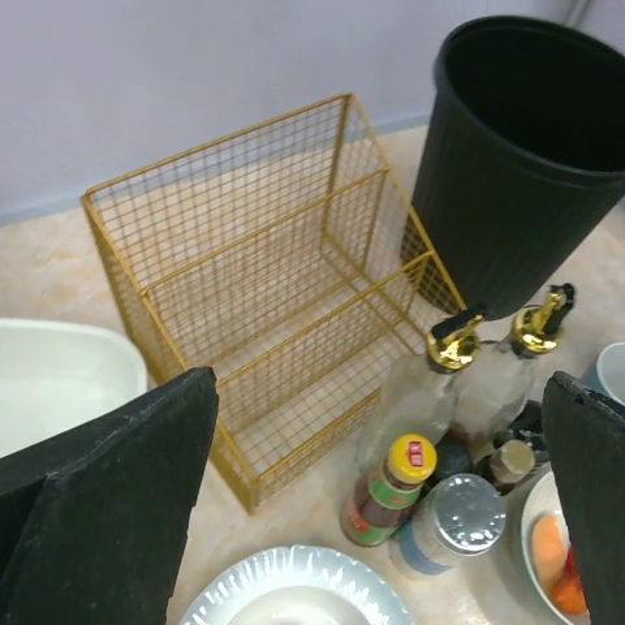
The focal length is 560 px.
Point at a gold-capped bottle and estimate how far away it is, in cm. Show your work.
Location: (412, 409)
Opposite edges: (389, 373), (453, 402)
Apparent size = √((453 − 389)² + (402 − 373)²) = 70 px
Physical size ≈ 5.3 cm
Depth = focal length × physical size / apparent size = 560 × 5.3 / 70 = 42.4 cm
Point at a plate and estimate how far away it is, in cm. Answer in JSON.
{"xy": [297, 585], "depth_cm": 47.7}
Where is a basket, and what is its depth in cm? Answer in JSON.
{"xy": [293, 309], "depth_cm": 66.3}
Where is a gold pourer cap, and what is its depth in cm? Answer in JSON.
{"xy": [451, 339], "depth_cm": 35.7}
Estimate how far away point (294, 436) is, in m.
0.575
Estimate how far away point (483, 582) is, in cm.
53.5
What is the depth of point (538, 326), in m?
0.373
